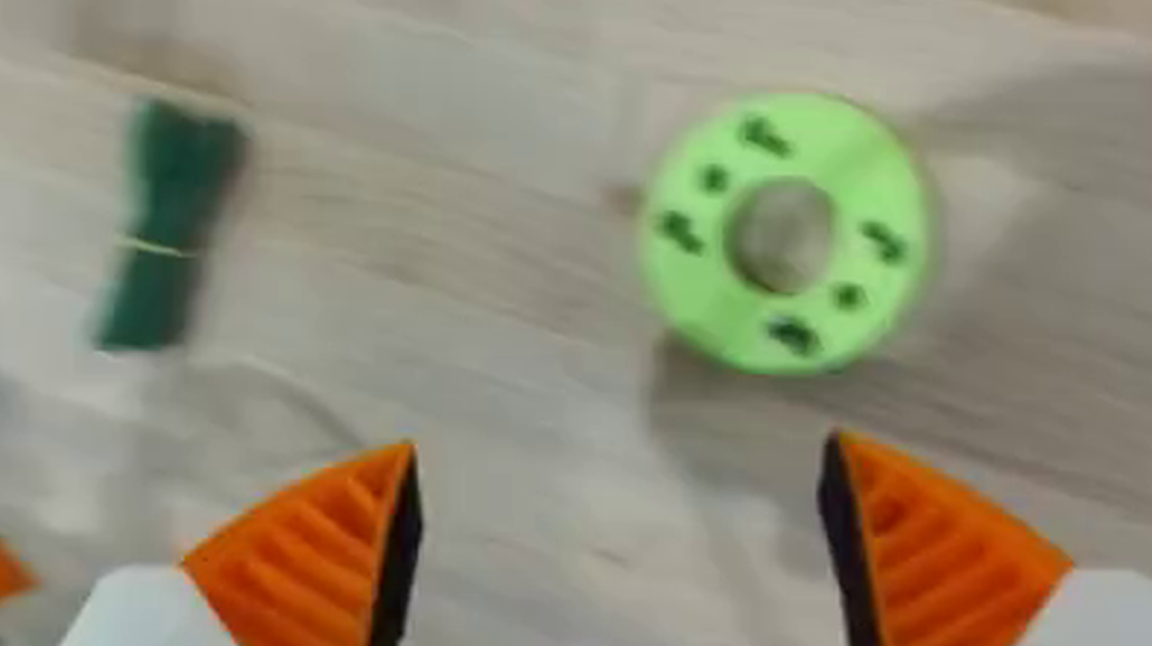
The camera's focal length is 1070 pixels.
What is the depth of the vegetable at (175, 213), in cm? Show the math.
Real span: about 9.2 cm
Endpoints: (153, 348), (193, 112)
Apparent span = sqrt((193 - 153)^2 + (348 - 112)^2) = 239 px
Depth = focal length * real span / apparent span = 1070 * 9.2 / 239 = 41.2 cm
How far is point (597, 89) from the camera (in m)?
0.363
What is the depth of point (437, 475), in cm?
40.6
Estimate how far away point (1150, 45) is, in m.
0.314
